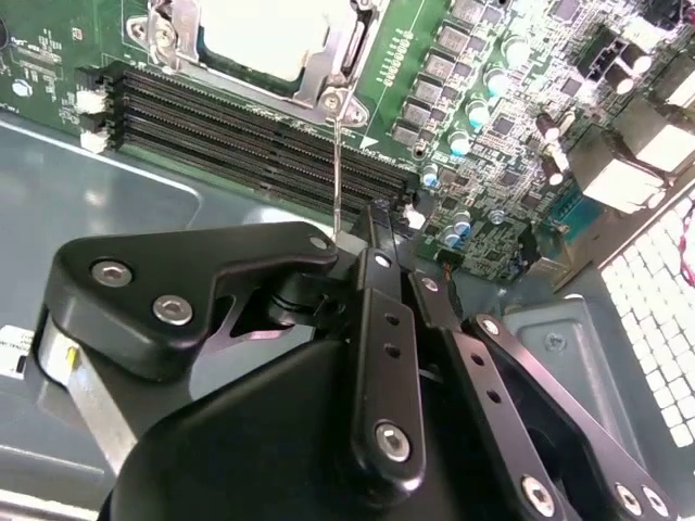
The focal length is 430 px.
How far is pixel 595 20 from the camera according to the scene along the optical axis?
15.0 cm

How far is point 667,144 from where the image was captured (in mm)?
149

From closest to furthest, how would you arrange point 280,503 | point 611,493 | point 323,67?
point 280,503
point 611,493
point 323,67

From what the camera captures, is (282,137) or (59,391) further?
(282,137)

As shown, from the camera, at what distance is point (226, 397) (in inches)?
2.59

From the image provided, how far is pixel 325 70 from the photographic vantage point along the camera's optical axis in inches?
6.58

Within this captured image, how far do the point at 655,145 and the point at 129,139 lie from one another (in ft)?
0.715

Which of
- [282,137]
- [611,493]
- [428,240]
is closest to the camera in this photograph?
[611,493]

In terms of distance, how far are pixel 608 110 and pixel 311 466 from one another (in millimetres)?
179

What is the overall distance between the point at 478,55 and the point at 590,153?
5.9 centimetres

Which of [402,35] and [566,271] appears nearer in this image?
[402,35]

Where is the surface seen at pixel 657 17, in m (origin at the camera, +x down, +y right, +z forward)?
(-0.078, 0.101, 0.138)

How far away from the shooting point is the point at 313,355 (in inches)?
3.23

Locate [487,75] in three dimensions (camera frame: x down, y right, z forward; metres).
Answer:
(-0.071, 0.055, 0.166)

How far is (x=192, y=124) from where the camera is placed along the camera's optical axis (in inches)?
7.67

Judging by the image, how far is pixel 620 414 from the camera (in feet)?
0.476

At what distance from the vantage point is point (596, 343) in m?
0.165

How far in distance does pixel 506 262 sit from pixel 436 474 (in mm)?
181

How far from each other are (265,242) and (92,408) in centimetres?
4.8

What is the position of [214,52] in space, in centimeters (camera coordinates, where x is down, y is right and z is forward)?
(-8.0, -5.1, 16.7)

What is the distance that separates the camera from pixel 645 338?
14.9 cm

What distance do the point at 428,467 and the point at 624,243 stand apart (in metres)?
0.147

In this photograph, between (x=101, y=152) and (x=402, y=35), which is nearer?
(x=402, y=35)
